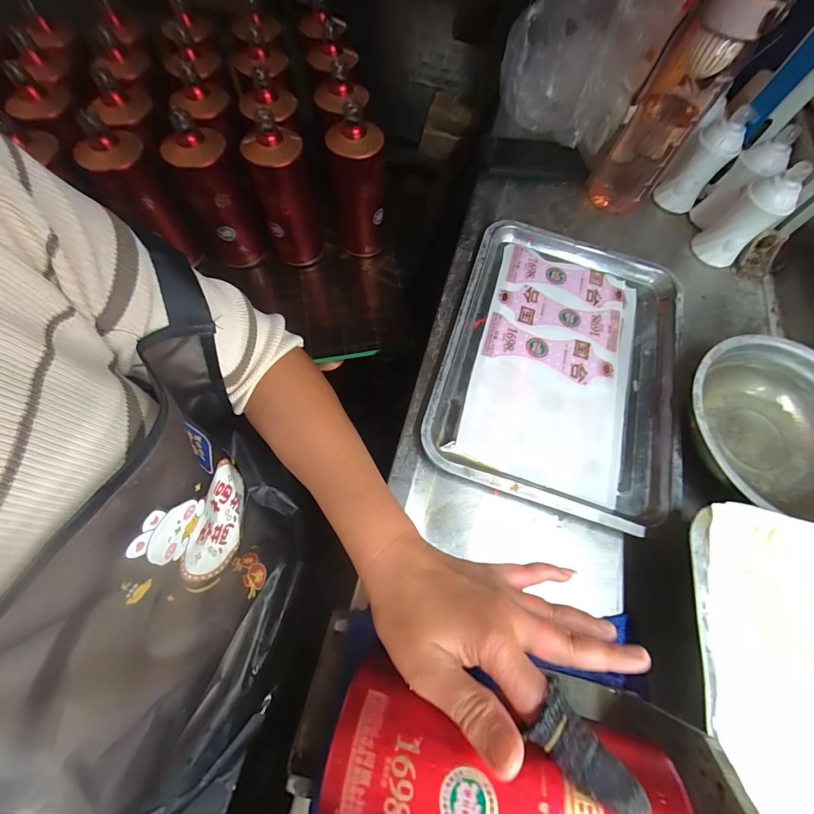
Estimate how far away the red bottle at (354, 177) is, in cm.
55.8
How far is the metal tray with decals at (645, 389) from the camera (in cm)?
40.0
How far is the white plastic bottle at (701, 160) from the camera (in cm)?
48.6
